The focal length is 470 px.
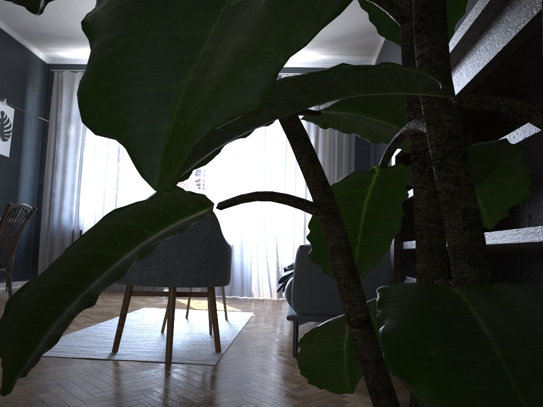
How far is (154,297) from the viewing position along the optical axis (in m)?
5.23

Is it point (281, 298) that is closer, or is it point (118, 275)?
point (118, 275)

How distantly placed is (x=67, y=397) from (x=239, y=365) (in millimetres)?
802

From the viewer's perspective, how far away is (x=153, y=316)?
3.73 m

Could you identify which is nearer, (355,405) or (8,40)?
(355,405)

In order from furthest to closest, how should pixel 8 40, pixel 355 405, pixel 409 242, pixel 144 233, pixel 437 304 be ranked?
pixel 8 40, pixel 409 242, pixel 355 405, pixel 144 233, pixel 437 304

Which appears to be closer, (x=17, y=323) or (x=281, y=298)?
(x=17, y=323)

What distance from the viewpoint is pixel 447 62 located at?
0.24 m

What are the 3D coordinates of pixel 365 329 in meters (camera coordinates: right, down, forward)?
(0.06, 0.08, 0.31)

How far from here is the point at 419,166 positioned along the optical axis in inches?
11.4

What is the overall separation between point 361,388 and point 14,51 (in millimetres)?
5620

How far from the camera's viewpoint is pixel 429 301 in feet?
0.65

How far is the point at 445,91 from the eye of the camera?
21cm

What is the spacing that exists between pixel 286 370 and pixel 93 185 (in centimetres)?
453

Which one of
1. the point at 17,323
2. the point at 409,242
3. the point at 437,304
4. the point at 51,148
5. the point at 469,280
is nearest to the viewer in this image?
the point at 437,304

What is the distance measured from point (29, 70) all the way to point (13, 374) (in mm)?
6558

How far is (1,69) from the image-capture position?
17.4 ft

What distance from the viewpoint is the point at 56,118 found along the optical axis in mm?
5997

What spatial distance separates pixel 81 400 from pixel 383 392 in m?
1.62

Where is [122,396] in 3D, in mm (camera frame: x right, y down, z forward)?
(-541, 673, 1709)

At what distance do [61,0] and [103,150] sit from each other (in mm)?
1824

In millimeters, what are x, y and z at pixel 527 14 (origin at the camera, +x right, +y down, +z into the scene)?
(536, -412, 983)

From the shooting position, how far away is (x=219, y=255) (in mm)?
2437
